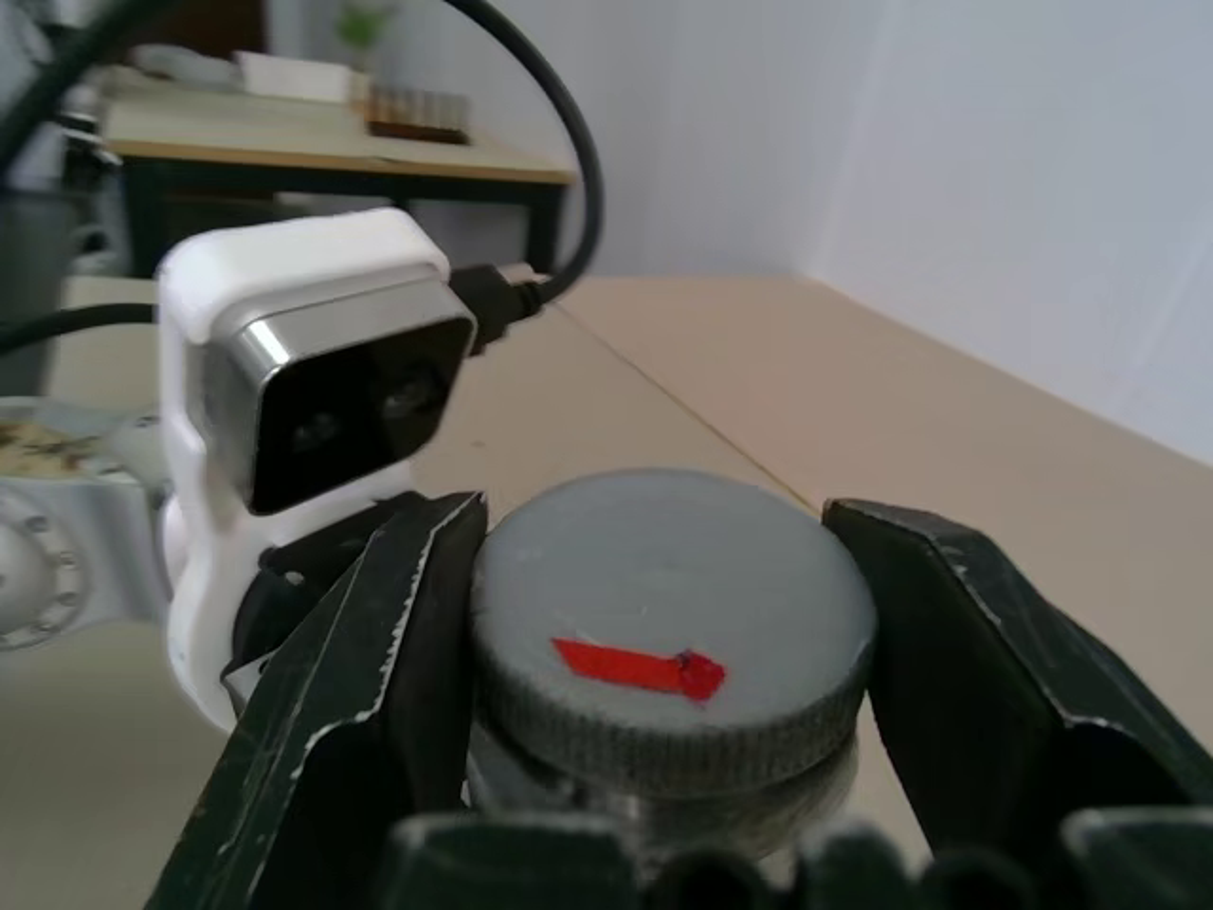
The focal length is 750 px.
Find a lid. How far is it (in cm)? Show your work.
Location: (673, 636)
Edges: (472, 633), (872, 633)
Span in the image = 872 - 472 = 400 px
Real span: about 4.2 cm
Depth = focal length * real span / span in the image = 750 * 4.2 / 400 = 7.9 cm
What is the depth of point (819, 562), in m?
0.088
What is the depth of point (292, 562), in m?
0.146
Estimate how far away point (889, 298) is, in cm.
83.4
